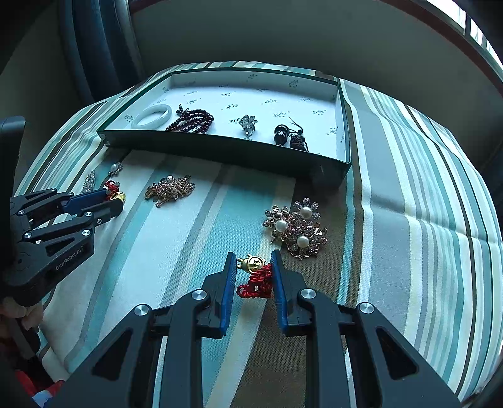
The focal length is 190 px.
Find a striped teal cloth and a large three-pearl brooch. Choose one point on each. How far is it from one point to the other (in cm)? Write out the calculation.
Striped teal cloth: pixel (414, 245), depth ≈ 13.4 cm
Large three-pearl brooch: pixel (297, 228), depth ≈ 13.8 cm
Gap in the image plane ≈ 12.4 cm
Depth gap = 13.8 - 13.4 = 0.4 cm
Total distance = sqrt(gap in the image plane^2 + depth gap^2) = sqrt(12.4^2 + 0.4^2) = 12.4 cm
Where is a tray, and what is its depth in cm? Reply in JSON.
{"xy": [275, 97], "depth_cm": 26.5}
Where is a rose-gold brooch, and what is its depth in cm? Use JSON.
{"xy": [170, 189], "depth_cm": 16.3}
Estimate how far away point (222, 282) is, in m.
0.086
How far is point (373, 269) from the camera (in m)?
0.129
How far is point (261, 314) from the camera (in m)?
0.118
